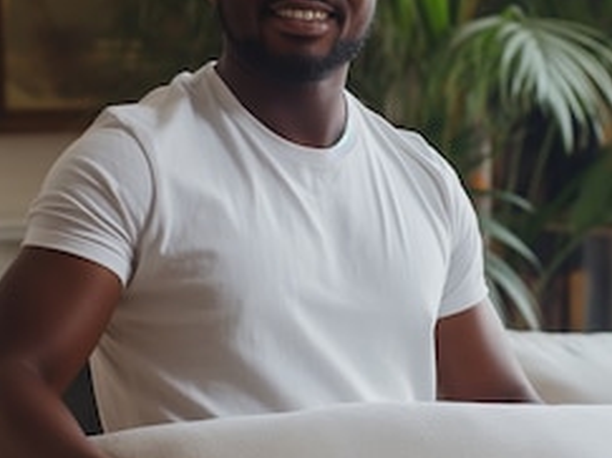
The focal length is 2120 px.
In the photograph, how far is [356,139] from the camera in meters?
1.59

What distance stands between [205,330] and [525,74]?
2.52 m

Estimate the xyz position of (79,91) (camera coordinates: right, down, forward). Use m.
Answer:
(-0.56, -0.34, 5.27)

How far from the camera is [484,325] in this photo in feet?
5.71

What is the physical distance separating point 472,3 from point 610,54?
47 cm

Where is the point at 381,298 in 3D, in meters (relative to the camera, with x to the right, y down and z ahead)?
(0.06, 0.05, 1.54)

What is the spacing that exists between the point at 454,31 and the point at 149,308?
2686mm

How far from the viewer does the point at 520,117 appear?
15.1 ft

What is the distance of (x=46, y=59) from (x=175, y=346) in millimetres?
3824

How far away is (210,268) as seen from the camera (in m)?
1.46

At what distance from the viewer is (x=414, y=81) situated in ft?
14.1

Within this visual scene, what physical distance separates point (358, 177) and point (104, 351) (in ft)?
0.74

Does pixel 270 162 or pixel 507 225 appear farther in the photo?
pixel 507 225

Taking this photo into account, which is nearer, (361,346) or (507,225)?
(361,346)

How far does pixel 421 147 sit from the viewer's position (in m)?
1.67

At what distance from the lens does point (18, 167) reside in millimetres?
5270

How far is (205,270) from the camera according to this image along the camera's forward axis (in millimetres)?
1461

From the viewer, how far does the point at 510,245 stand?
4.48 meters

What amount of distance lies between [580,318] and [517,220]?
17.8 inches

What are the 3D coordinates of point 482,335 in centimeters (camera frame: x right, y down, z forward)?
(14, 9, 174)

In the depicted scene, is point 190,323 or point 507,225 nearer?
point 190,323
